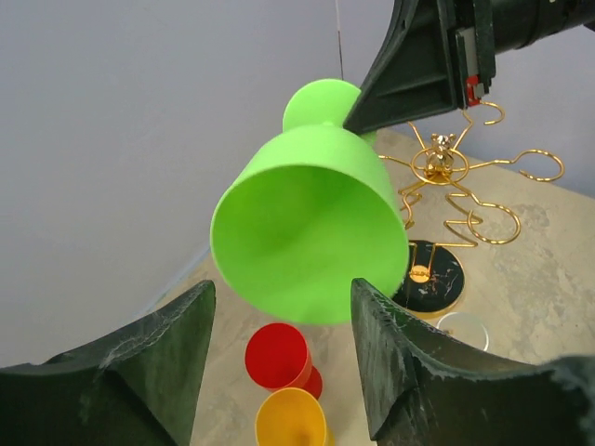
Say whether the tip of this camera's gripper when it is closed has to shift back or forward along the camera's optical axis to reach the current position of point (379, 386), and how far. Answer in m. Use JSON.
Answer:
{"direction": "back", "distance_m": 0.053}

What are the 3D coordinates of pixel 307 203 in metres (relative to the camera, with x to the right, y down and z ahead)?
(0.003, -0.013, 0.200)

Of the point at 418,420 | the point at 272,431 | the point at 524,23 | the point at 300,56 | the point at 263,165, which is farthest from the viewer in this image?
the point at 300,56

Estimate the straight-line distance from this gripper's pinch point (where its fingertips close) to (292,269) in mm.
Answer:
41

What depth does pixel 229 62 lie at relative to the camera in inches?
25.62

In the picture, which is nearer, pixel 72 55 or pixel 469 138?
pixel 72 55

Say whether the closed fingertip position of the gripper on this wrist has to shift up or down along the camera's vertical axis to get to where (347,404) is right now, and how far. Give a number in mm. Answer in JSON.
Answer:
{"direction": "down", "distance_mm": 253}

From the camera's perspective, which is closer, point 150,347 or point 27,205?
point 150,347

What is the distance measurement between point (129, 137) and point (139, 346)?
0.554 meters

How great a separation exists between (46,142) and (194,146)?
24.1 centimetres

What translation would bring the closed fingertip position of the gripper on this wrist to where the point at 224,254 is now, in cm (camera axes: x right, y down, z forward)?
(-2.7, -1.2, 1.6)

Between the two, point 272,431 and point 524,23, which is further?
point 272,431

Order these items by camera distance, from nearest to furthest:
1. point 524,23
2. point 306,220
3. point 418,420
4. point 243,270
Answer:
point 418,420 → point 243,270 → point 306,220 → point 524,23

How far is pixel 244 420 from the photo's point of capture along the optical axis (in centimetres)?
56.8

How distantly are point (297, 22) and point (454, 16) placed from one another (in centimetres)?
60.8

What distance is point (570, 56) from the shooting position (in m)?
0.612

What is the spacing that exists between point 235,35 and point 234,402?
0.630 meters

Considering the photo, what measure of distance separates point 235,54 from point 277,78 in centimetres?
13.1

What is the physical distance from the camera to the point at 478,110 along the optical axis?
0.778 metres

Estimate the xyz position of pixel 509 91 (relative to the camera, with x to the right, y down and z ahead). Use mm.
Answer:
(414, -268, 713)

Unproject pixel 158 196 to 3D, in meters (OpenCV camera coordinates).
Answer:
(-0.255, -0.053, 0.641)

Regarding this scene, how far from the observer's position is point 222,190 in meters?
0.766

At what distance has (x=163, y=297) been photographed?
2.415ft

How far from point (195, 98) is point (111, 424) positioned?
0.636 metres

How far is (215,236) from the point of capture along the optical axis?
6.13 inches

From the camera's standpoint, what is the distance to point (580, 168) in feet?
2.384

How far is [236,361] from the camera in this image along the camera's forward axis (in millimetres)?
628
